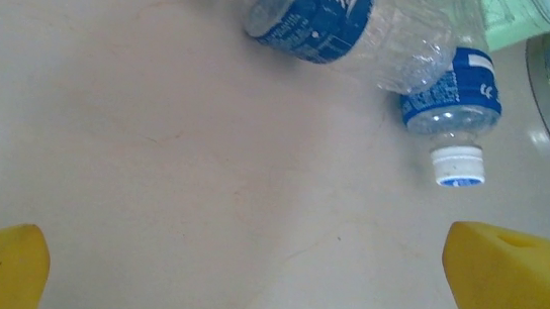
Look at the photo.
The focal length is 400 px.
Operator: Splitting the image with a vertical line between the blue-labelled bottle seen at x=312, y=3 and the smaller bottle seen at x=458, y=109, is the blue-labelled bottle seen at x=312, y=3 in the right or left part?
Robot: left
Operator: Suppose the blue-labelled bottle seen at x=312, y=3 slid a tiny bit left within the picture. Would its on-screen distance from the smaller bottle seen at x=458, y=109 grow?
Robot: yes
